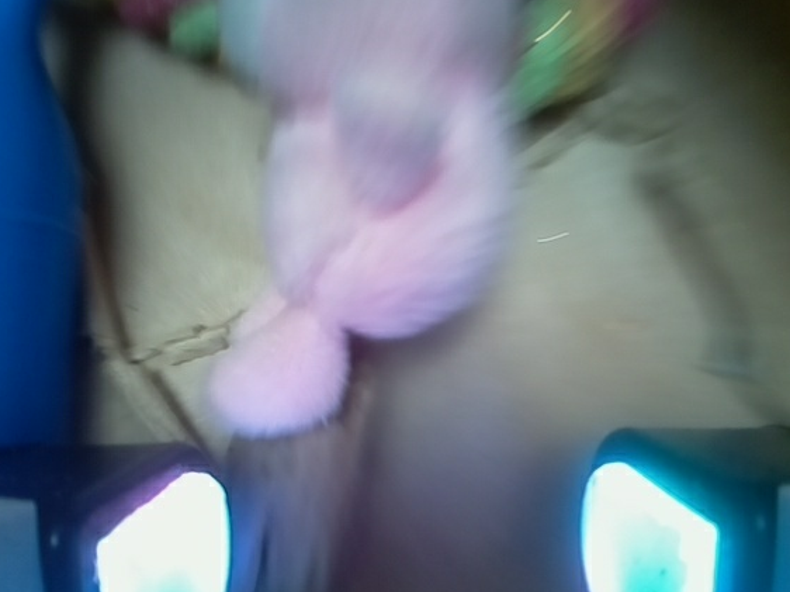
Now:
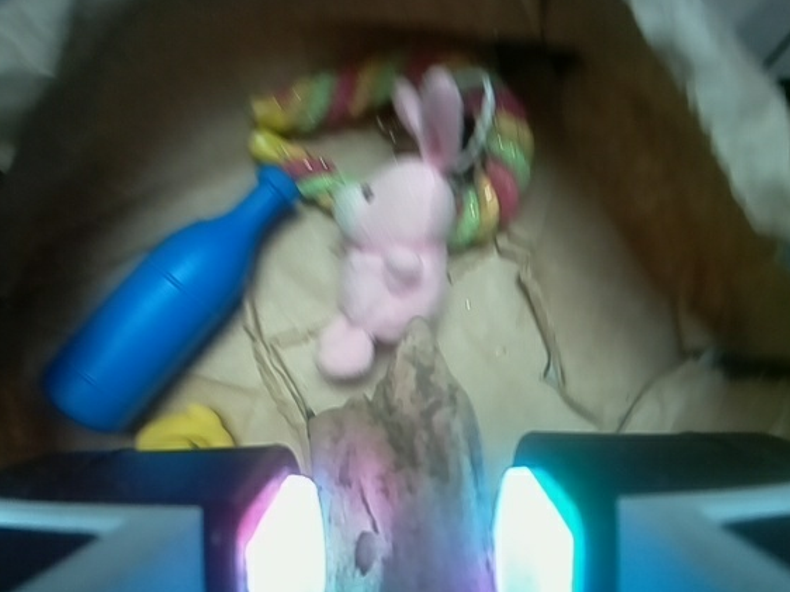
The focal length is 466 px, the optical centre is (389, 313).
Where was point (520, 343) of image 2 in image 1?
[661, 307]
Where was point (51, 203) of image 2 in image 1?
out of view
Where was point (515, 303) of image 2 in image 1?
[643, 225]
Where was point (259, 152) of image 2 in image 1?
out of view
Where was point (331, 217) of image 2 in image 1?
[251, 84]
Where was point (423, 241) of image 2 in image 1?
[461, 54]
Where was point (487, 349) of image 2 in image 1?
[596, 325]
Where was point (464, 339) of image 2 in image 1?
[549, 309]
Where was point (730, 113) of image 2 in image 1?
out of view
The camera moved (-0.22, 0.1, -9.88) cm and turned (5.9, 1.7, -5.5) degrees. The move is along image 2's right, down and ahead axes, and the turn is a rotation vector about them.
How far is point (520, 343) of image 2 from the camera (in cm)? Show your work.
Match in image 1: (661, 307)
Lens distortion: small
With the camera's turn undone = (661, 307) rotated by (-5.9, -1.7, 5.5) degrees = (642, 380)
Shift in x = 642 - 520 = 122 px
Pixels from centre = 642 - 389 = 253 px
Depth = (focal length · move right - pixels from centre · move ahead) / shift = (466 · (-0.22) - 253 · (-9.88)) / 122 = (-102.52 - (-2499.64)) / 122 = 2397.12 / 122 = 19.6 cm
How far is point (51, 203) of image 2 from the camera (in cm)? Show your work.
Match in image 1: out of view, so can't triangulate
Estimated depth ≈ 15.8 cm
